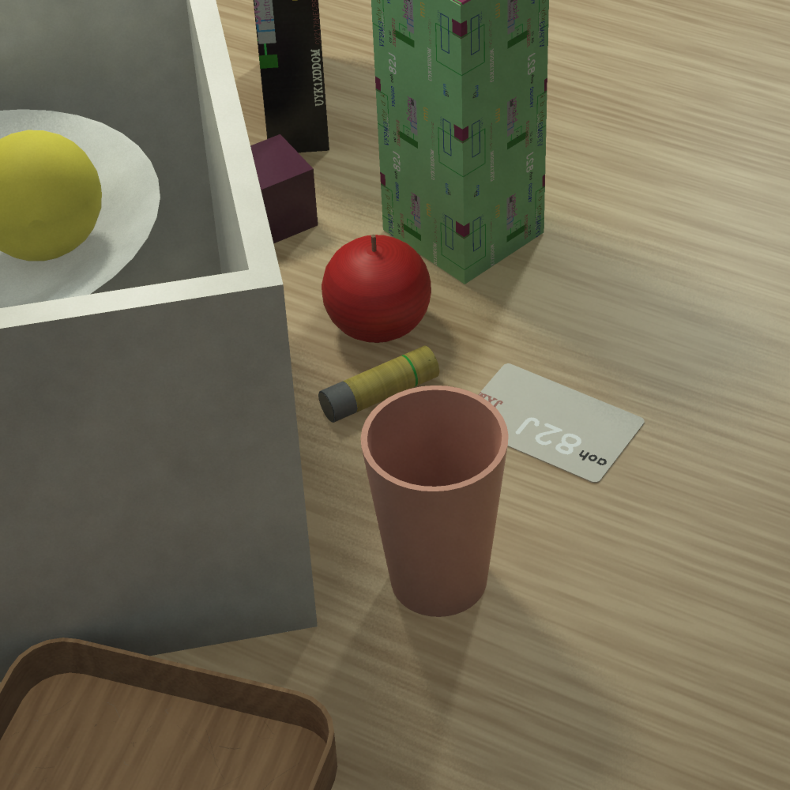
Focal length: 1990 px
**Work out how far the battery seen at (378, 384) is from the camera's viewpoint. [centimeters]**
105.8

**Work out how far the cup seen at (439, 519) is from the camera's viewpoint. [centimeters]**
90.3

**Work out how far the card seen at (560, 423) is from the camera's viewpoint. [centimeters]**
105.4

**Work out how far the spot at pixel (516, 200) is from the camera's viewpoint. [centimeters]**
112.8

**Work out how far the spot at pixel (220, 299) is from the camera's viewpoint. [centimeters]**
80.8

**Work out how far the spot at pixel (532, 128) is from the camera's viewpoint. [centimeters]**
110.2

**Which of the spot at pixel (307, 453) and the spot at pixel (244, 378) is at the greater distance from the camera?**
spot at pixel (307, 453)

